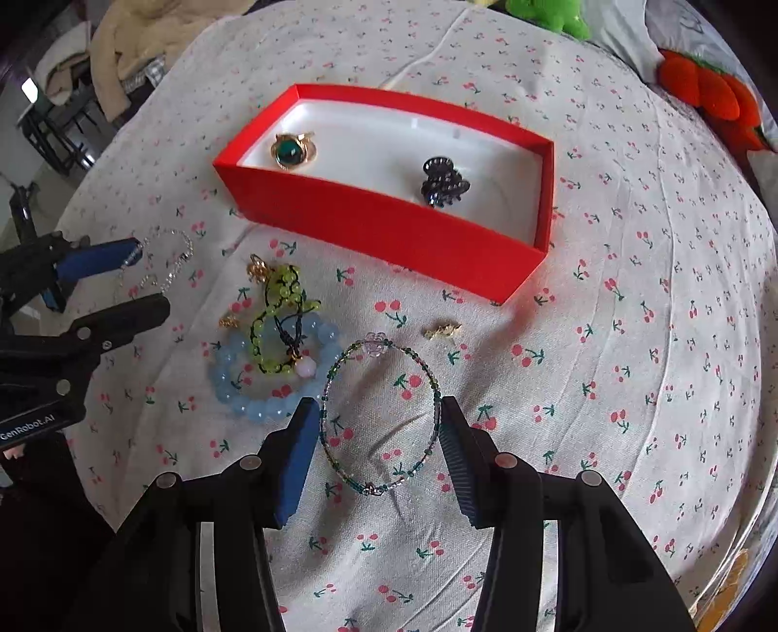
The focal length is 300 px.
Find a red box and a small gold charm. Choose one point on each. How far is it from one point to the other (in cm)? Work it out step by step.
Red box: at (450, 249), depth ≈ 13.4 cm
Small gold charm: at (447, 330), depth ≈ 15.6 cm
Gap in the image plane ≈ 3.8 cm
Depth gap = 15.6 − 13.4 = 2.2 cm
Distance = √(gap in the image plane² + depth gap²) = √(3.8² + 2.2²) = 4.4 cm
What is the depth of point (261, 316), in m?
0.162
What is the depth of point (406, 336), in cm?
16.0
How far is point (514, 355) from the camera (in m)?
0.149
